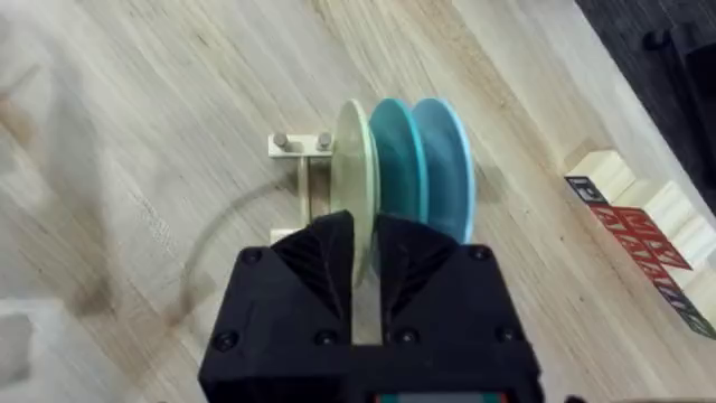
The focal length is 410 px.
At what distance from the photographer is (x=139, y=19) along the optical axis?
29.2 cm

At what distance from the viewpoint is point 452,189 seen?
220 millimetres

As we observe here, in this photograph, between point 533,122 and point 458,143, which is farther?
point 533,122

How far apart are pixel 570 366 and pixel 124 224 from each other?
0.366 m

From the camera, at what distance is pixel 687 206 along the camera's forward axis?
282 mm

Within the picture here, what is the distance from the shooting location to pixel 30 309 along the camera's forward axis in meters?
0.286

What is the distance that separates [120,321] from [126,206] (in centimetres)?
8.4

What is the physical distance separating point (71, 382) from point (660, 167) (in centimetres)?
48.7

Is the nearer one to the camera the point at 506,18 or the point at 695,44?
the point at 506,18

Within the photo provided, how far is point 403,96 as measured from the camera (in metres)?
0.316

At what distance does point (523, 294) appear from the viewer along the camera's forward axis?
0.332 meters

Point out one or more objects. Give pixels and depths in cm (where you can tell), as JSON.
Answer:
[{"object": "dish rack", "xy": [302, 168], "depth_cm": 29.8}, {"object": "cream plate", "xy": [351, 168]}]

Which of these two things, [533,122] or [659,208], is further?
[533,122]

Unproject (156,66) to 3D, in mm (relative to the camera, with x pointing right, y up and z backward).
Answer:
(-149, 93, -294)

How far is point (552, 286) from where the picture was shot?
33.5cm

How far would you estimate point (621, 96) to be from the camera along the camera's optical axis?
33.8 cm

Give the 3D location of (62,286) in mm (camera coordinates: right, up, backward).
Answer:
(-214, -64, -290)

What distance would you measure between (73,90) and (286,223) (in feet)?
0.579
